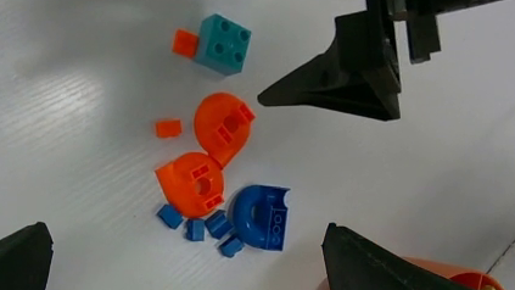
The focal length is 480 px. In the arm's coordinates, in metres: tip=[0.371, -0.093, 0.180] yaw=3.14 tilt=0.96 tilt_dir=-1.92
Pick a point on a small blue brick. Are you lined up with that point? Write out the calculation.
Small blue brick: at (168, 213)
Spot straight below the gripper: (75, 209)
Error right in the image ≈ 0.063 m
Error up in the image ≈ -0.005 m
Image right, in the arm's axes = (cos(yaw), sin(yaw)) = (cos(3.14), sin(3.14)) = (-1.000, 0.002)
Image up, in the arm's axes = (-sin(yaw), cos(yaw)) = (-0.002, -1.000)
Move = error right × image right + error up × image up = 0.063 × (-1.000, 0.002) + (-0.005) × (-0.002, -1.000) = (-0.063, 0.005) m
Goal = tip + move = (0.371, -0.093) + (-0.063, 0.005) = (0.308, -0.088) m
Length of the move = √((-0.063)² + 0.005²) = 0.063 m
Lined up (within 0.02 m)? 0.063 ≥ 0.02, so no
